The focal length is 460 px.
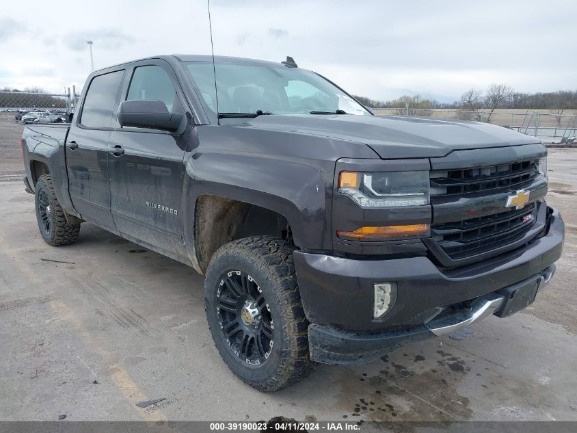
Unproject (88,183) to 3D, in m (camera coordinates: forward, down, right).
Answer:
(4.16, -0.29, -1.79)

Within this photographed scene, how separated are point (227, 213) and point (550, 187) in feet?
26.9

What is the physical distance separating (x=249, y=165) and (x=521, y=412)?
195cm

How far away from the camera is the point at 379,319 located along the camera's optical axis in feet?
6.72

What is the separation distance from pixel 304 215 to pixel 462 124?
1216 mm

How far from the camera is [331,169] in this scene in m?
2.05

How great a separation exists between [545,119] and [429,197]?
2597 cm

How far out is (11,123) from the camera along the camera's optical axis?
32.8 metres

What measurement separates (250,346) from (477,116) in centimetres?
2116

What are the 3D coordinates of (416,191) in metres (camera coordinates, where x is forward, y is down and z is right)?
(2.04, -0.11, 0.56)

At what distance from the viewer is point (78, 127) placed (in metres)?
4.41

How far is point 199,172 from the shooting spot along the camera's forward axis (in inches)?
108

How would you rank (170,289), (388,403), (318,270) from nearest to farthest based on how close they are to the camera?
(318,270), (388,403), (170,289)

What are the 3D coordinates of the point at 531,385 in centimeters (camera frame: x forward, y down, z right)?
(271, 99, 142)

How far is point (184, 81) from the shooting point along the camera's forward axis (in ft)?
10.1

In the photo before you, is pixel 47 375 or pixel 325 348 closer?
pixel 325 348

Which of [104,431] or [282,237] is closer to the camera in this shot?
[104,431]

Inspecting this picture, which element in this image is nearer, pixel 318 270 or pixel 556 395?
pixel 318 270

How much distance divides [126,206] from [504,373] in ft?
9.41

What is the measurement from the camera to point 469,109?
27883mm

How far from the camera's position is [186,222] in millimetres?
2937

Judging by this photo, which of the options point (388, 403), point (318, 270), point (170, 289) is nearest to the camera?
point (318, 270)

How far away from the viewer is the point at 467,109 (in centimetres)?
2856
